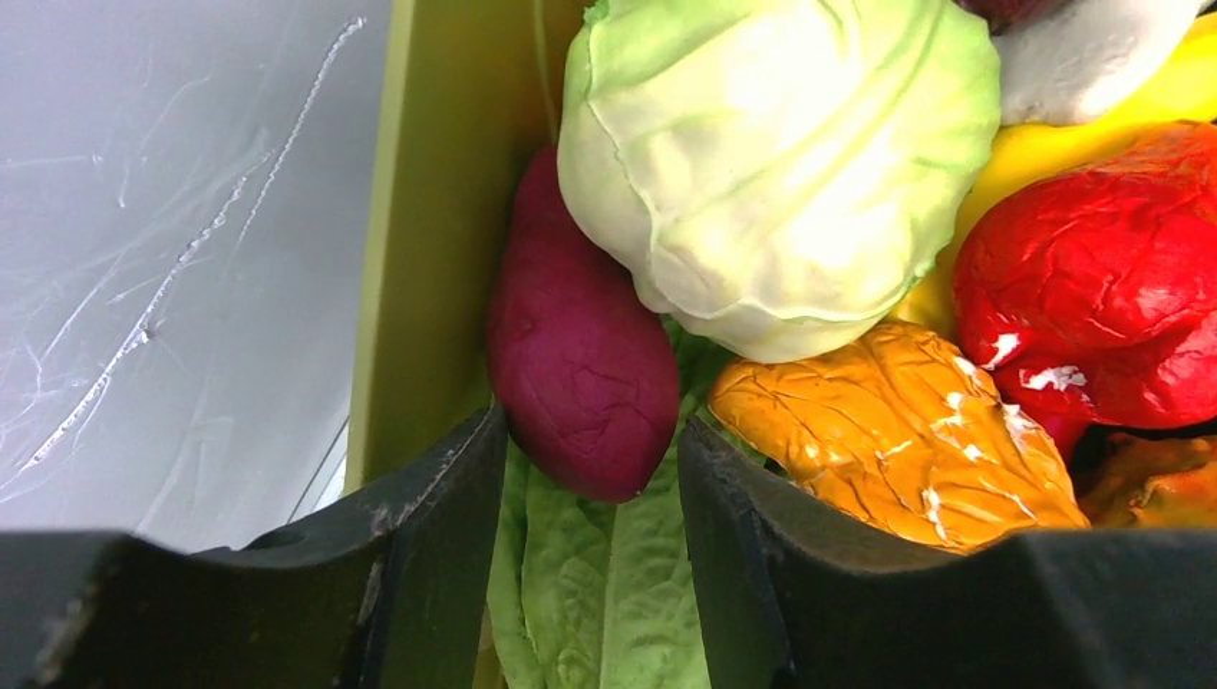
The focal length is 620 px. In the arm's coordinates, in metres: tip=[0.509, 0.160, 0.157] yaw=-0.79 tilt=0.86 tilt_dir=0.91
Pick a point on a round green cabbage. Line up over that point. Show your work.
Round green cabbage: at (779, 122)
Spot straight below the gripper: (589, 428)
Gap right in the image ≈ 0.041 m
Gap up in the image ≈ 0.062 m
Image right, in the arm's axes = (cos(yaw), sin(yaw)) = (cos(-0.79), sin(-0.79)) = (0.704, -0.710)
Image up, in the arm's axes = (-sin(yaw), cos(yaw)) = (0.710, 0.704)
Move = gap right × image right + gap up × image up = 0.041 × (0.704, -0.710) + 0.062 × (0.710, 0.704) = (0.073, 0.015) m
Target = tip + move = (0.509, 0.160) + (0.073, 0.015) = (0.582, 0.175) m
Distance to move = √(0.073² + 0.015²) = 0.075 m
Already lined up (within 0.02 m)? 0.075 ≥ 0.02, so no
